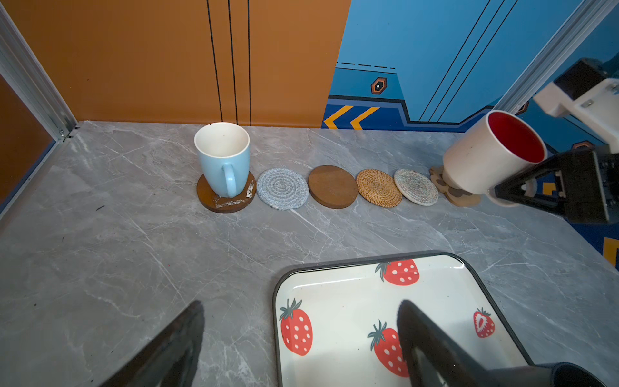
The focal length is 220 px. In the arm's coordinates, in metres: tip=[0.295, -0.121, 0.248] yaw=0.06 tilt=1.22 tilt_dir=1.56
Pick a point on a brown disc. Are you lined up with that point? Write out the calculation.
Brown disc: at (214, 201)
Spot straight below the gripper: (266, 373)
Gap right in the image: about -0.116 m
Gap up in the image: about 0.227 m
Image right, in the arm's axes = (cos(yaw), sin(yaw)) = (cos(0.06), sin(0.06)) = (0.998, 0.060)
Image up, in the arm's axes = (-sin(yaw), cos(yaw)) = (-0.060, 0.998)
Move = gap right * image right + gap up * image up = -0.116 * (0.998, 0.060) + 0.227 * (-0.060, 0.998) = (-0.129, 0.220) m
New position = tip + move = (0.295, -0.121) + (-0.129, 0.220) = (0.166, 0.099) m
Distance to move = sqrt((-0.129)^2 + 0.220^2) = 0.255 m
Lined up (within 0.02 m)? 0.255 >= 0.02, so no
